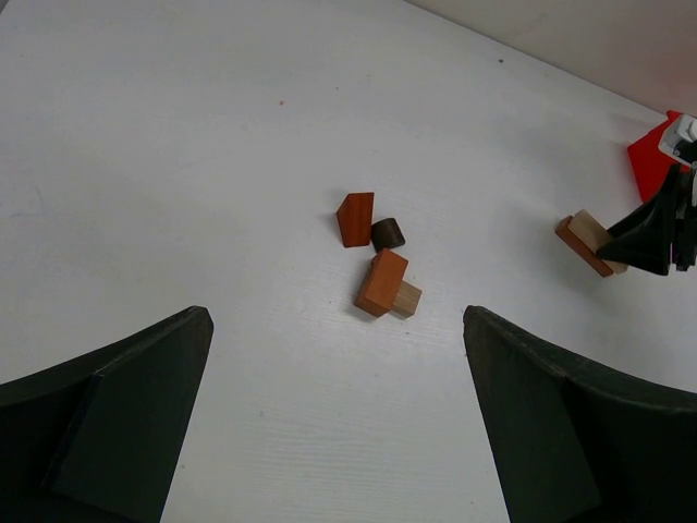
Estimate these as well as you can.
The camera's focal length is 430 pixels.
Between the spot at <61, 377> and the spot at <619, 338>, the nearer to the camera turns out to be the spot at <61, 377>.
Between the spot at <411, 462> and the spot at <342, 16>, the nearer to the camera turns out to be the spot at <411, 462>.
Between the spot at <369, 220> and the spot at <308, 460>, the nearer to the camera turns out to be the spot at <308, 460>.
distance from the spot at <342, 16> to the spot at <61, 377> is roughly 584 mm
The spot at <23, 493> appears at a camera distance of 68 mm.
